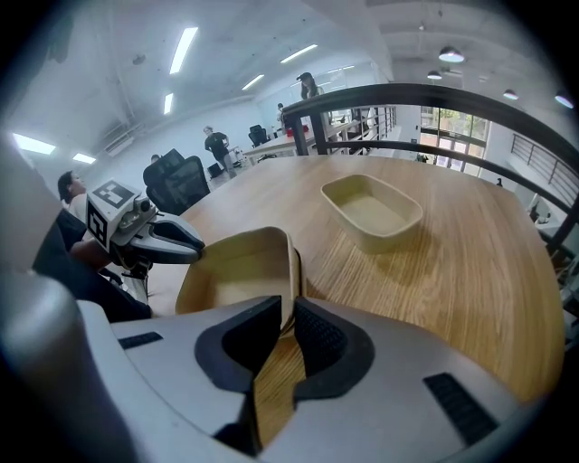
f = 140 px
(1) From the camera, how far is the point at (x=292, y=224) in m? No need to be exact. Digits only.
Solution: 0.28
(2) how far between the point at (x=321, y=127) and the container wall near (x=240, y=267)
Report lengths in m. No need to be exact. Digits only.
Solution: 0.74
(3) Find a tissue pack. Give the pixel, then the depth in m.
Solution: Not visible
